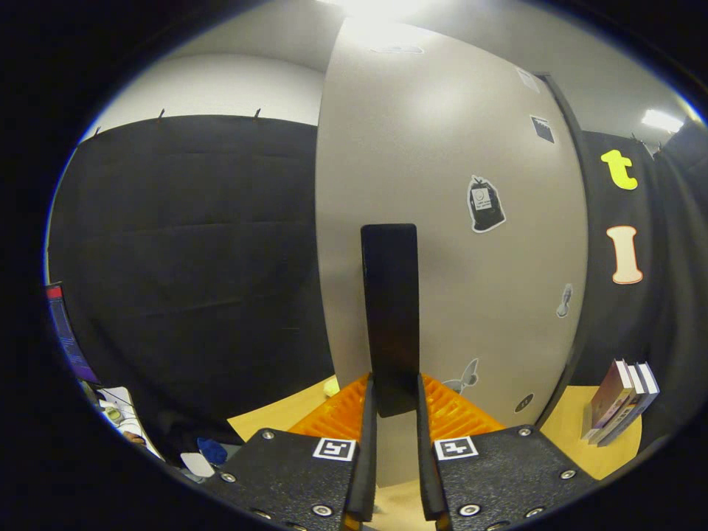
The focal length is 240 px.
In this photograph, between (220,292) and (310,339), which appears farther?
(310,339)

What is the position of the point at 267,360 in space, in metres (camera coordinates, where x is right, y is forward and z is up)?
(-0.401, 0.945, -0.463)

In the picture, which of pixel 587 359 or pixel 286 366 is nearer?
pixel 587 359

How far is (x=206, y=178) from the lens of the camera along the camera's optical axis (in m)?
0.80

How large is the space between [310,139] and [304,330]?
1113 mm

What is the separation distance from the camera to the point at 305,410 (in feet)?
1.90

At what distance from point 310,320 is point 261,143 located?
3.254 feet

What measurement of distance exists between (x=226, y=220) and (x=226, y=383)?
76.9 centimetres

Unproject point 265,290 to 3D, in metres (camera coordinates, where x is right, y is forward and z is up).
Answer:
(-0.377, 0.975, -0.117)

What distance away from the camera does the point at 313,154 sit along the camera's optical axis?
1.14 m

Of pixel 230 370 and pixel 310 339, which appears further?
pixel 310 339

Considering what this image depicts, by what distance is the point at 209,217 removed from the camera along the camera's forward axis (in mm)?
823

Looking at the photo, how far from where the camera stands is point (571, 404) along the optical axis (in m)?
0.34

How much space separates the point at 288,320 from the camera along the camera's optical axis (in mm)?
1034

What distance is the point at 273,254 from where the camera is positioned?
1006 mm

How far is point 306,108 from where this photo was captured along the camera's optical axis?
1.12 meters

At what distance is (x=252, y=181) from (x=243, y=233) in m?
0.27

